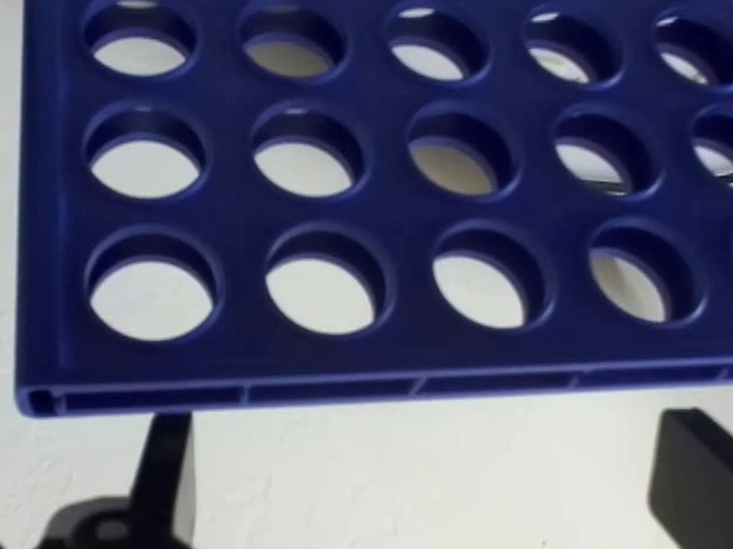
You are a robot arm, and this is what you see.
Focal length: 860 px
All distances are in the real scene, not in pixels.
[INFO] measured distance the spot at (229, 223) to the spot at (289, 333): 1.1 inches
[INFO] the spot at (54, 57) depth (from camera): 7.1 inches
[INFO] true distance the spot at (164, 18) to the spot at (338, 374): 3.7 inches
[INFO] point-to-point distance the spot at (545, 447)–the spot at (54, 57): 16.2 inches
